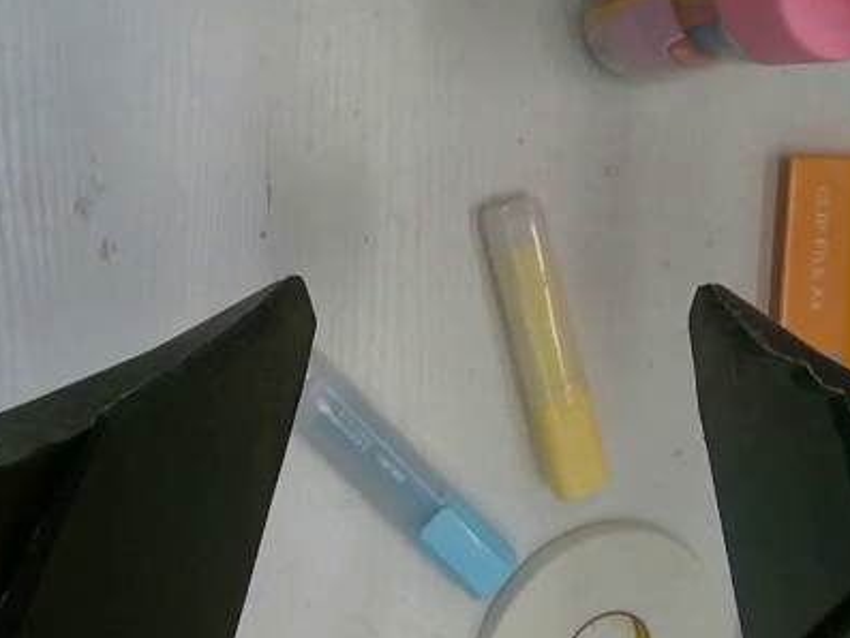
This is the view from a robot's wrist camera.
Which way in the image would the blue highlighter at (395, 487) need to slide to cover the yellow highlighter at (544, 350), left or right? right
If you read the photo like a line of Hebrew text, does the tape roll come before or after the middle? before
Is it true that the tape roll is anywhere but the left half of the image? yes
In the camera image, which side of the blue highlighter at (395, 487), left or right, is the one farther from the gripper? left
